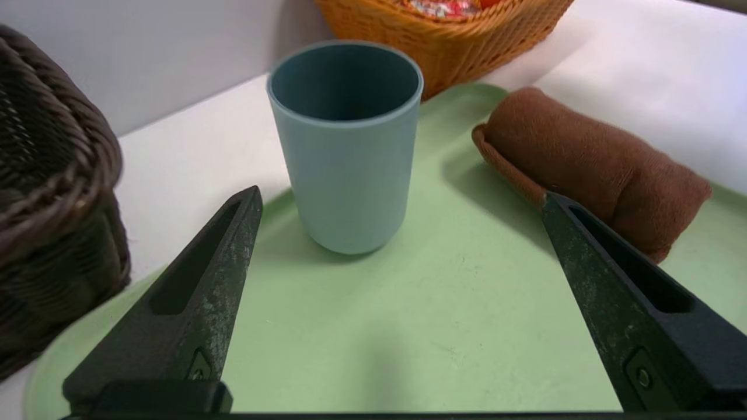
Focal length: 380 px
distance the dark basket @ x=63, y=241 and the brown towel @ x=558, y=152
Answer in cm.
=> My estimate is 24.8 cm.
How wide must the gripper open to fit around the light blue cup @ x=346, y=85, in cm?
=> About 6.4 cm.
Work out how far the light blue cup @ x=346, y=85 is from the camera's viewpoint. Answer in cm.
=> Looks like 20.8 cm.
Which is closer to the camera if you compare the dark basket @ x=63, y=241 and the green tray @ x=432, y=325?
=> The dark basket is closer to the camera.
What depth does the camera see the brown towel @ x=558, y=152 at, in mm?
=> The camera is 220 mm from the brown towel @ x=558, y=152.
